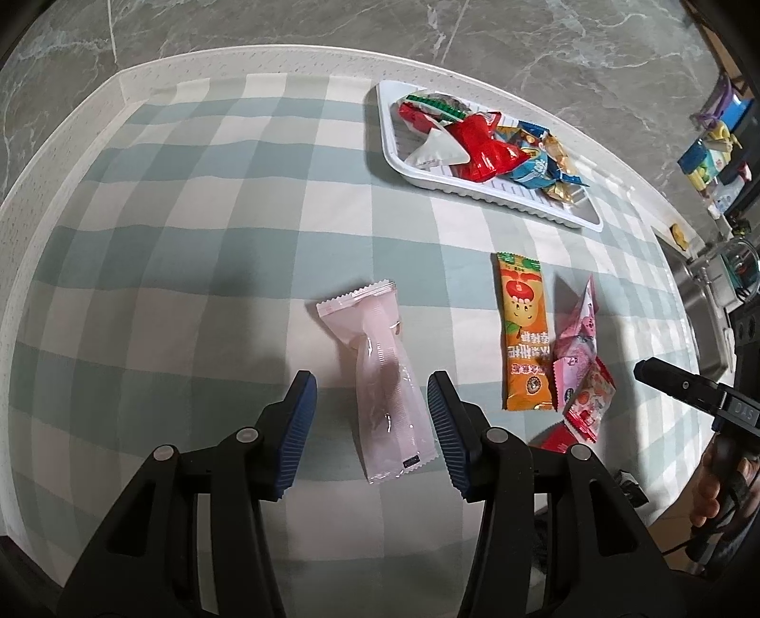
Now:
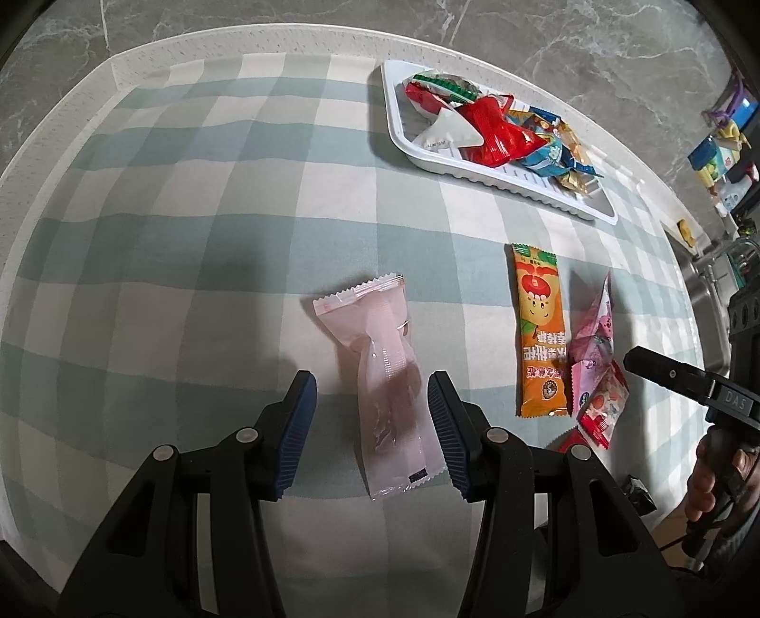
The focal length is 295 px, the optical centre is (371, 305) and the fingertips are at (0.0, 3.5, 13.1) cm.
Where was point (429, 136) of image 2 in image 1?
[420, 155]
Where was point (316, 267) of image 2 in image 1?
[317, 274]
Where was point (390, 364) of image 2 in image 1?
[384, 360]
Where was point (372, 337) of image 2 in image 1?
[368, 336]
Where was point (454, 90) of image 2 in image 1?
[444, 109]
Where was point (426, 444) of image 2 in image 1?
[418, 432]
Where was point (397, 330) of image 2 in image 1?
[390, 329]
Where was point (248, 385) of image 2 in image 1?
[257, 380]
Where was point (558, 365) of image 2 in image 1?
[541, 362]
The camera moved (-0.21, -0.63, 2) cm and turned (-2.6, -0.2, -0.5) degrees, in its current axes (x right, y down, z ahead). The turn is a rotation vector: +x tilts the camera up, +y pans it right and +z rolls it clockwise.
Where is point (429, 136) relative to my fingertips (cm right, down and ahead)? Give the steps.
Match in image 1: (420, 155)
Lens distortion: too large to triangulate
Estimated depth ≈ 19.5 cm
Right of the camera ≈ 4.4 cm
Down from the camera ≈ -12.8 cm
Offset = (right, down, depth) - fingertips = (4.4, -12.8, 19.5) - (0.0, 3.5, 13.1) = (4.4, -16.3, 6.4) cm
If I closed now, would that point be between the fingertips? no
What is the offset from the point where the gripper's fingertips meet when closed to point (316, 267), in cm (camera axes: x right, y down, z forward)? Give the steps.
Match in image 1: (317, 274)
Lens distortion: small
Without the rotation = (317, 274) rotated by (2.6, 0.2, 0.5) degrees = (318, 260)
Shift in y = 260 - 267 = -7 px, too small to triangulate
Estimated depth ≈ 16.8 cm
Right of the camera = (x - centre x) · depth / focal length = (316 - 371) · 16.8 / 295 = -3.1 cm
Down from the camera = (y - centre y) · depth / focal length = (267 - 305) · 16.8 / 295 = -2.2 cm
Offset = (right, down, depth) - fingertips = (-3.1, -2.2, 16.8) - (0.0, 3.5, 13.1) = (-3.1, -5.7, 3.7) cm
If I closed now, would that point be between the fingertips? no
